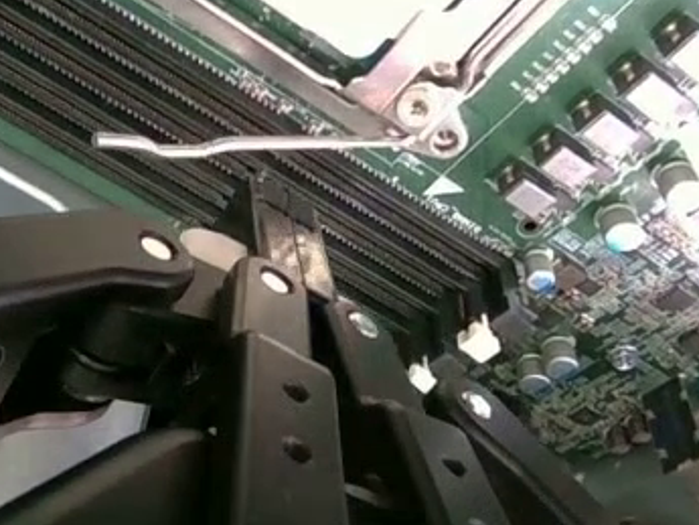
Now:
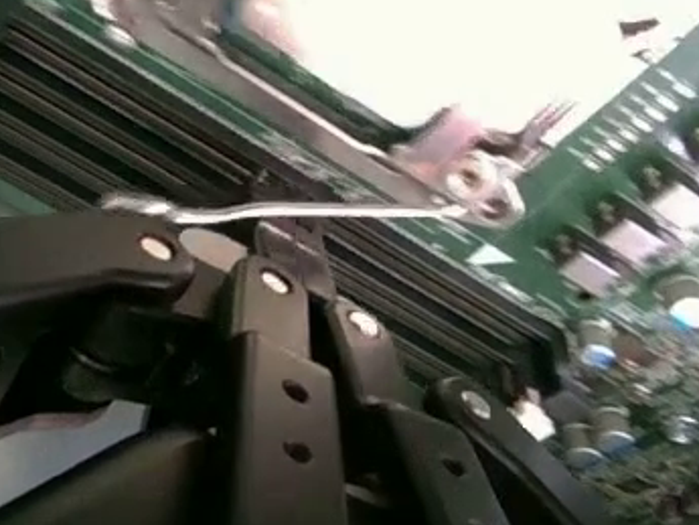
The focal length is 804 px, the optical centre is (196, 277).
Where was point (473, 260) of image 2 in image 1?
[428, 191]
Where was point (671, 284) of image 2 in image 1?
[607, 212]
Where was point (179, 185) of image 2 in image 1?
[160, 121]
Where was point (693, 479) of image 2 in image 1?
[638, 407]
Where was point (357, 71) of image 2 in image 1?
[315, 6]
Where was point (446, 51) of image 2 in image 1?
out of view
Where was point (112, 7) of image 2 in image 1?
out of view
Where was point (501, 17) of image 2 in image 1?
out of view
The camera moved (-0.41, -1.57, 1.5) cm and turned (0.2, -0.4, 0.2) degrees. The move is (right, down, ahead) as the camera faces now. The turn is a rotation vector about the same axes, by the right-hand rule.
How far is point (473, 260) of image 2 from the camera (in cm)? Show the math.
Match in image 1: (428, 191)
Lens distortion: small
Corrected for the turn = (428, 191) rotated by (-0.2, 0.4, -0.2) degrees = (434, 193)
Disparity in y = 193 - 260 = -67 px
Pixels from centre = 193 - 277 = -84 px
Depth = (focal length * move down - pixels from centre * move ahead) / disparity = (804 * (-1.57) - (-84) * 1.5) / (-67) = (-1262.28 - (-126)) / (-67) = -1136.28 / (-67) = 17.0 cm
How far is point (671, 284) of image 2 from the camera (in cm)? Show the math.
Match in image 1: (607, 212)
Lens distortion: small
Corrected for the turn = (607, 212) rotated by (-0.2, 0.4, -0.2) degrees = (614, 213)
Disparity in y = 213 - 284 = -71 px
Pixels from centre = 213 - 277 = -64 px
Depth = (focal length * move down - pixels from centre * move ahead) / disparity = (804 * (-1.57) - (-64) * 1.5) / (-71) = (-1262.28 - (-96)) / (-71) = -1166.28 / (-71) = 16.4 cm
